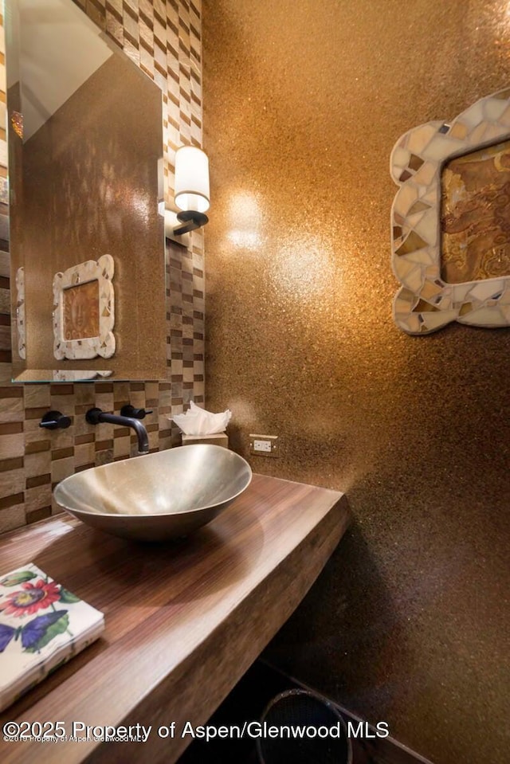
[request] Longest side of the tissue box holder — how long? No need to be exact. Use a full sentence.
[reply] The length of the tissue box holder is about 13 centimetres.
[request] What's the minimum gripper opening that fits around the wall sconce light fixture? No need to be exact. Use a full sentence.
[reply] The wall sconce light fixture has a width of 9 centimetres.
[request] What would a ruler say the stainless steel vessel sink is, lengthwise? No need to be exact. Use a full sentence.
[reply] The estimated length of the stainless steel vessel sink is 43 centimetres.
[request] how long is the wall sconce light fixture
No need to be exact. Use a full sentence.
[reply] The estimated length of the wall sconce light fixture is 24 centimetres.
